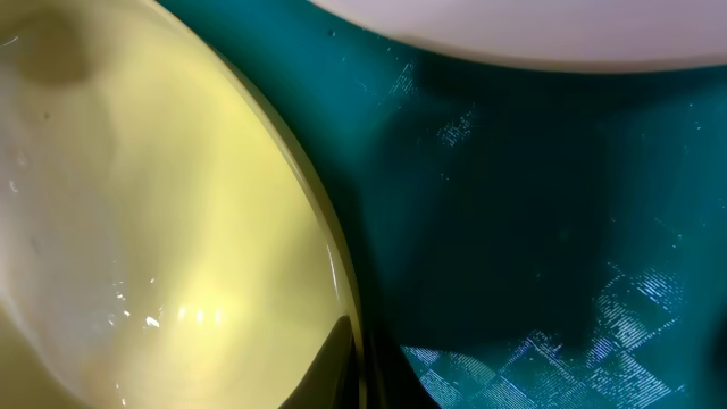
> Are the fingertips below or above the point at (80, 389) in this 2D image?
The fingertips appear above the point at (80, 389) in the 2D image.
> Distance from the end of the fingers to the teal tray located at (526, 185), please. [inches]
Something like 2.2 inches.
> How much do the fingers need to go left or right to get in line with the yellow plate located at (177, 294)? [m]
Maybe 0.063 metres left.
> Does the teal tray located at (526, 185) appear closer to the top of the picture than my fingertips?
Yes.
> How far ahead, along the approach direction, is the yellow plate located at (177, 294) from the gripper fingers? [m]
Something like 0.029 metres.
